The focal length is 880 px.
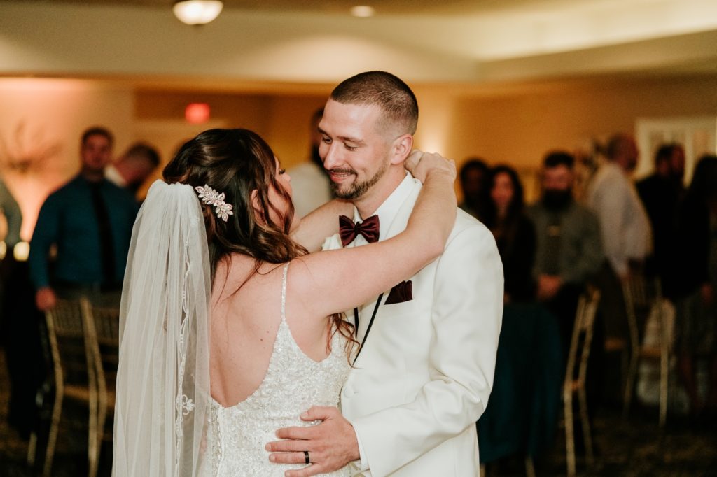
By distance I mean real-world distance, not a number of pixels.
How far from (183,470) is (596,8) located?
654cm

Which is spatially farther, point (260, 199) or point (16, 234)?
point (16, 234)

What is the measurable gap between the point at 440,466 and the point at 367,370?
0.98 ft

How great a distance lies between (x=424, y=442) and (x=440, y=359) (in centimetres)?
19

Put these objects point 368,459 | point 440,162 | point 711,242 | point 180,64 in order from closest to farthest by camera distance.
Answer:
point 368,459 → point 440,162 → point 711,242 → point 180,64

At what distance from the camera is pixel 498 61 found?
8086 mm

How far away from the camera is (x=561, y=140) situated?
9203 millimetres

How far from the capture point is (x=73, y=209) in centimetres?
539

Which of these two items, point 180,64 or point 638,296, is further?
point 180,64

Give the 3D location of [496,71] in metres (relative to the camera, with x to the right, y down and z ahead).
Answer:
(1.29, -1.55, 8.16)

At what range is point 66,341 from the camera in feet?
16.1

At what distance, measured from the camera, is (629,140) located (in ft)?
25.1

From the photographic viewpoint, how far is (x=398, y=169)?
7.73 ft

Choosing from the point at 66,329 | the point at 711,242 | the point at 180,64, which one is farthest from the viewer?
the point at 180,64

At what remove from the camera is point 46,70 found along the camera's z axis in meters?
7.11

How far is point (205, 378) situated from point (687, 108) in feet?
22.4

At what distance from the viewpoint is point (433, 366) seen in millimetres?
2096

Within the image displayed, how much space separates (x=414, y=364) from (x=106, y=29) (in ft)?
19.0

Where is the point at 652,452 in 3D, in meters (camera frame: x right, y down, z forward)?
(1.83, 1.33, 5.46)

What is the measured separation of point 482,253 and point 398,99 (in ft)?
1.53

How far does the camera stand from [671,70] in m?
7.27

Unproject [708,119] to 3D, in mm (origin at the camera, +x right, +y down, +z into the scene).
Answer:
(3052, -1042, 7652)

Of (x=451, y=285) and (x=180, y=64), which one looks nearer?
(x=451, y=285)
